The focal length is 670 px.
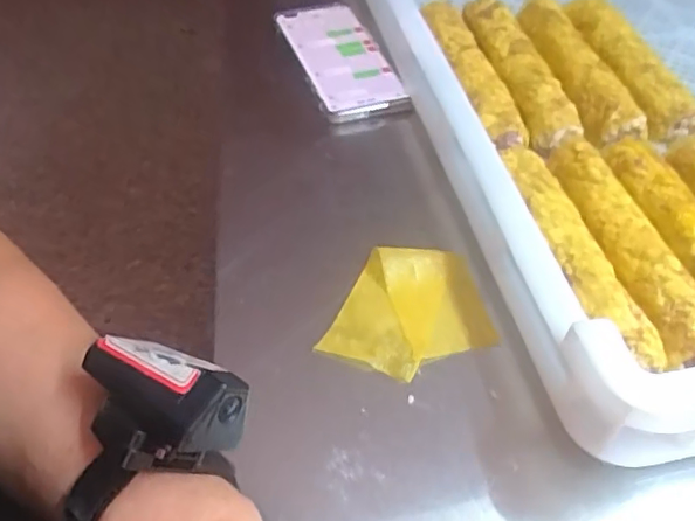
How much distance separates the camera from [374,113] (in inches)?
21.61

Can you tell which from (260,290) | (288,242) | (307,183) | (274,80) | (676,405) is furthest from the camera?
(274,80)

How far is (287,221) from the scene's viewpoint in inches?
19.61

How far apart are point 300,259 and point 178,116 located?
1415mm

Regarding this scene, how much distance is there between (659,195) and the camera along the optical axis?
434 millimetres

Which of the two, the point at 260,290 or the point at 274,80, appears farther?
the point at 274,80

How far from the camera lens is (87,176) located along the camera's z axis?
1.699 meters

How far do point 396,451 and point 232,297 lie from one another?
14.8cm

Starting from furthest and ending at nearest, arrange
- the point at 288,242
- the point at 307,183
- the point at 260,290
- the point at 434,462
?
the point at 307,183 → the point at 288,242 → the point at 260,290 → the point at 434,462

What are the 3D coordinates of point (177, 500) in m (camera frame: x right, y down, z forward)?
(-0.068, 0.096, 0.266)

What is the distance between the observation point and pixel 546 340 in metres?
0.361

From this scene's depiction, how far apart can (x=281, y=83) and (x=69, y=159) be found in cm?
127.6

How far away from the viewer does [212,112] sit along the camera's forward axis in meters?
1.716

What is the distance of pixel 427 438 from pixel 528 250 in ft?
0.422

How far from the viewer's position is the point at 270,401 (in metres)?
0.372

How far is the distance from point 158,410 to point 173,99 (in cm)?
167.9

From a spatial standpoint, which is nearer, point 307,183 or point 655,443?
point 655,443

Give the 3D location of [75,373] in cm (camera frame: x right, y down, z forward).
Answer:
(-12.1, 5.1, 30.4)

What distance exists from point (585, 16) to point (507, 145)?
22.6 cm

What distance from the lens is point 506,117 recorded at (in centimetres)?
49.3

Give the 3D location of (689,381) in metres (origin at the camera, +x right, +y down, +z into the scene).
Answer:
(0.164, 0.058, 0.306)

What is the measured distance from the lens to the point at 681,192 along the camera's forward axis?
438mm

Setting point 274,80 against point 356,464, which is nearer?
point 356,464
